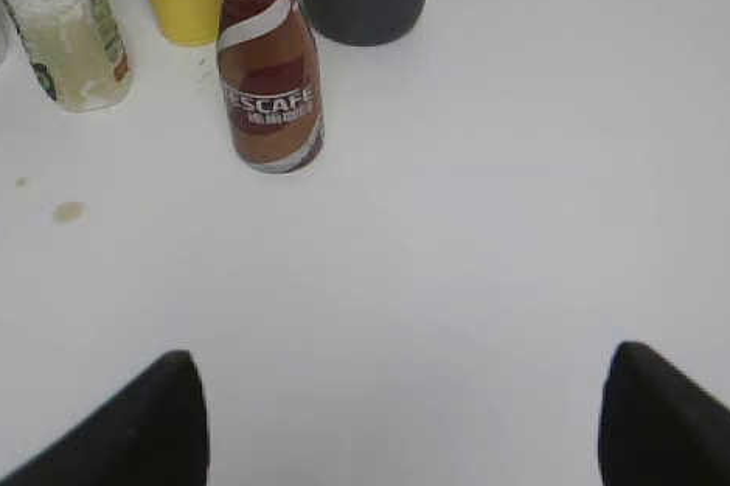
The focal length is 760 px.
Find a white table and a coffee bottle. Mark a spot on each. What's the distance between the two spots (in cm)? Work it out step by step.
White table: at (567, 183), depth ≈ 45.9 cm
Coffee bottle: at (267, 58), depth ≈ 39.7 cm
Gap across the image ≈ 17.9 cm
Depth gap = 45.9 - 39.7 = 6.2 cm
Straight-line distance = √(gap across the image² + depth gap²) = √(17.9² + 6.2²) = 18.9 cm
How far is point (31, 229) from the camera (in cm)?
42.9
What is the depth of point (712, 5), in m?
0.57
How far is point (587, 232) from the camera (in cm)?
43.7
